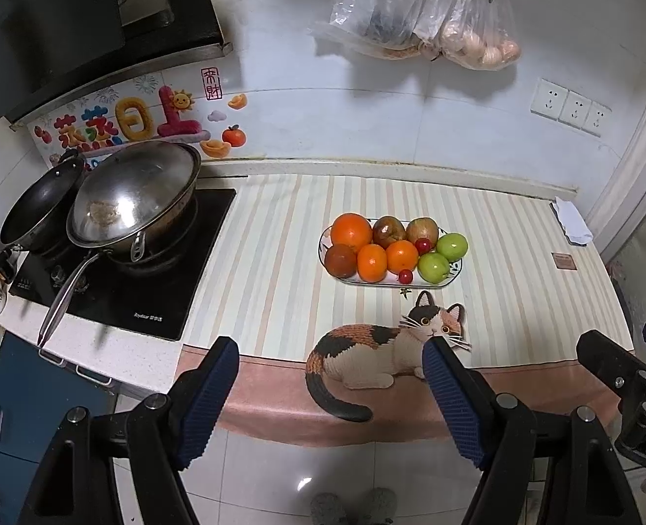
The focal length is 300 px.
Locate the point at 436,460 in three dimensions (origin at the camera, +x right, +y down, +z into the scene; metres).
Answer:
(0.448, 0.796, 0.952)

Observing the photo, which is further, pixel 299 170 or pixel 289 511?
pixel 289 511

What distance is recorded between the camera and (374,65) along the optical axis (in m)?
0.51

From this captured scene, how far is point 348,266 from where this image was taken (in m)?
0.50

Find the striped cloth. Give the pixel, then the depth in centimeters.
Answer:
(278, 244), 60.9 centimeters

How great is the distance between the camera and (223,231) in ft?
2.08

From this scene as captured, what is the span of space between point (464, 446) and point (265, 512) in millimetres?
1219

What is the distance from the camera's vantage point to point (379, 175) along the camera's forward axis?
2.382ft

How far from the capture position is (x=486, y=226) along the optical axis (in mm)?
630

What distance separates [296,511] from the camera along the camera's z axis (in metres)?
0.85

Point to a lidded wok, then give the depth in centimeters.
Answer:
[135, 191], 45.7 centimeters

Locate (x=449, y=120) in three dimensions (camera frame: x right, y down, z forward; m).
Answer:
(0.288, -0.323, 0.589)

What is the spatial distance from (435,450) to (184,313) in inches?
42.42

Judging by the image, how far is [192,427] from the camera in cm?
7.5

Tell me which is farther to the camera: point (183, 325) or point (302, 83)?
point (302, 83)

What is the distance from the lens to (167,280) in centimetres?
55.3

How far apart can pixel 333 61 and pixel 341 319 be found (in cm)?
50.3

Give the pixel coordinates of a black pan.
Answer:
(39, 205)

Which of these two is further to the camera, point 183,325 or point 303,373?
point 183,325

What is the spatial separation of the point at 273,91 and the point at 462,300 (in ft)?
1.91
